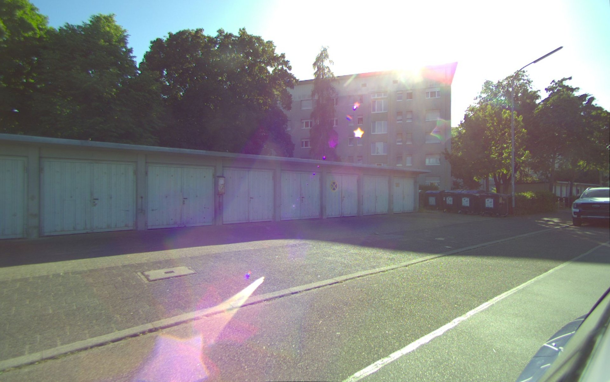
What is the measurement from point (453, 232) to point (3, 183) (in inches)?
560

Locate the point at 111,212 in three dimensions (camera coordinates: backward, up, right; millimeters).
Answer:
(-10459, -805, -6282)

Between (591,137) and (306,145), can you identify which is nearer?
(591,137)

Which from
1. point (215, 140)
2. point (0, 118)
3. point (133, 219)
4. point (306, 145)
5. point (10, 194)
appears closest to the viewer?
point (10, 194)

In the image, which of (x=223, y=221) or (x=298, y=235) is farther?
(x=223, y=221)

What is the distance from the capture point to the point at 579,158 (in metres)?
29.0

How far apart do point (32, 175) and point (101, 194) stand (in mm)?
1791

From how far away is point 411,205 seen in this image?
21.0 m

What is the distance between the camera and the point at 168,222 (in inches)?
455

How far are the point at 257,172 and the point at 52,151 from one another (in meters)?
7.08

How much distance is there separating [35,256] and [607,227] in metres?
19.8

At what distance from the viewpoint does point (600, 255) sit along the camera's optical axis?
24.3 feet

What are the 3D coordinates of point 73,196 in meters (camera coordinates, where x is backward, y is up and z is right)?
(-9.82, -0.27, -7.10)

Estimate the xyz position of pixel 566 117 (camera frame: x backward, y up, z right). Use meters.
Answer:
(-25.03, 5.30, 21.08)

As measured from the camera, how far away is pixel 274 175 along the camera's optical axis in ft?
47.1

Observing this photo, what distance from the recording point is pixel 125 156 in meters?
10.6

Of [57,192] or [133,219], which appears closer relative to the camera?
[57,192]

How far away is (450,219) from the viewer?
15.6 meters

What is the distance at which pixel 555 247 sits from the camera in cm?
836

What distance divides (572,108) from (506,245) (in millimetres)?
24125

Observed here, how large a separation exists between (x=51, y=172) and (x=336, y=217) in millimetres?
11674

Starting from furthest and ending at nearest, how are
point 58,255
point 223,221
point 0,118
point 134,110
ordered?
point 134,110 > point 0,118 > point 223,221 > point 58,255

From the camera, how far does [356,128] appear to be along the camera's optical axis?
42.1 metres
